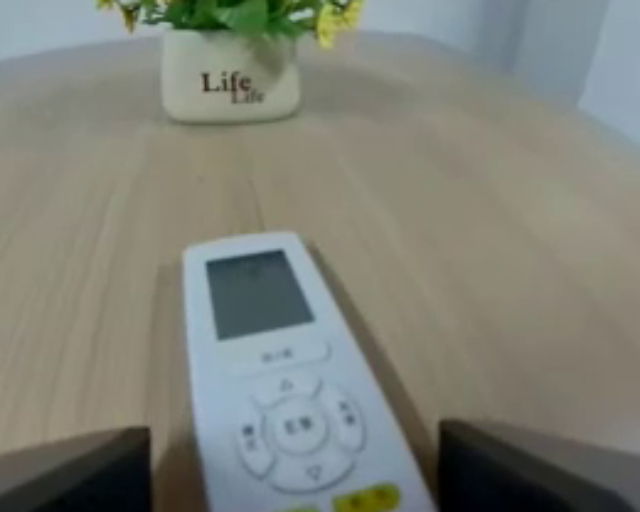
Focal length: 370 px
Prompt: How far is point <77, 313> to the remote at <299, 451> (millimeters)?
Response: It's about 100mm.

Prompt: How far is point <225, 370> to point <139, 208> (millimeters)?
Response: It's about 118mm.

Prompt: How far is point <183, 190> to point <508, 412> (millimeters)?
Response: It's about 183mm.

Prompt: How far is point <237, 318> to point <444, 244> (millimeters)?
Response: It's about 109mm.

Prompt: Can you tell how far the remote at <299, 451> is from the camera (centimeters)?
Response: I'd estimate 8cm.

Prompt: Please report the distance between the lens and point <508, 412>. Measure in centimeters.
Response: About 11cm.

